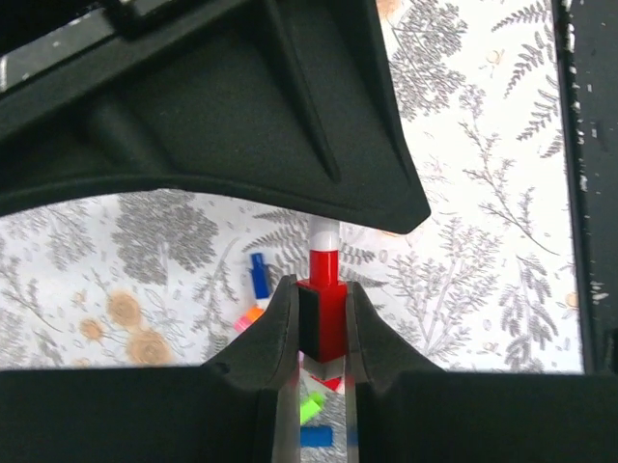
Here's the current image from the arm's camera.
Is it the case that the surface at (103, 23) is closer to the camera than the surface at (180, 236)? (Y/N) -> Y
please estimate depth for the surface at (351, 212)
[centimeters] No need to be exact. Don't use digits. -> Twelve centimetres
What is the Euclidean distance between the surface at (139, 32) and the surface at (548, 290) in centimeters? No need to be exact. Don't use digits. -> Twenty-nine centimetres
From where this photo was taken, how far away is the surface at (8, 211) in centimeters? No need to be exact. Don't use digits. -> Seven centimetres
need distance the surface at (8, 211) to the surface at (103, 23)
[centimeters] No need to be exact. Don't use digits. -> Four centimetres
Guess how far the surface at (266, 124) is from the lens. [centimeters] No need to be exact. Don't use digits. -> Ten centimetres
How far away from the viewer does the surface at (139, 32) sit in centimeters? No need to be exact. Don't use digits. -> Seven centimetres
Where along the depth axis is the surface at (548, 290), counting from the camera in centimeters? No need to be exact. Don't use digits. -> Twenty-eight centimetres
